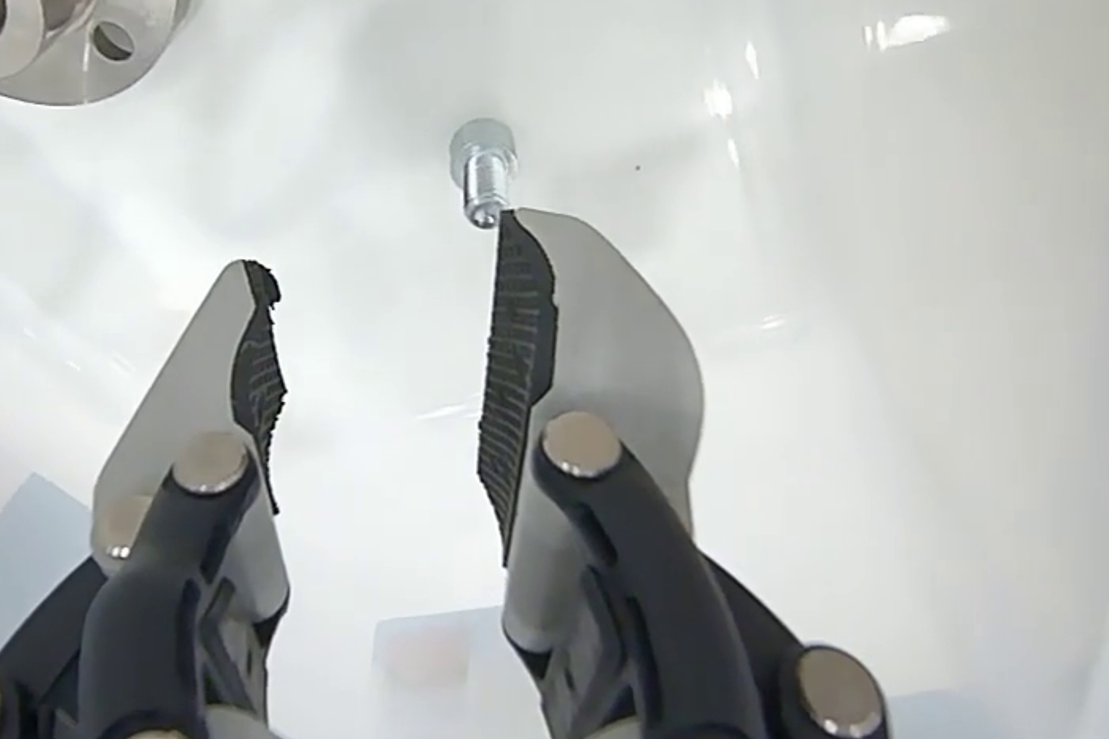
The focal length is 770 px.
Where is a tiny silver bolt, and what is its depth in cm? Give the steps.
Position in the image: (481, 168)
Opposite edges: (483, 119), (483, 228)
Apparent size = 228 - 119 = 109 px
True size: about 2.0 cm
Distance = focal length * true size / apparent size = 770 * 2.0 / 109 = 14.1 cm
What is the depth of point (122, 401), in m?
0.208
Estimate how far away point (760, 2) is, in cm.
12.2
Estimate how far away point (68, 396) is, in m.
0.208
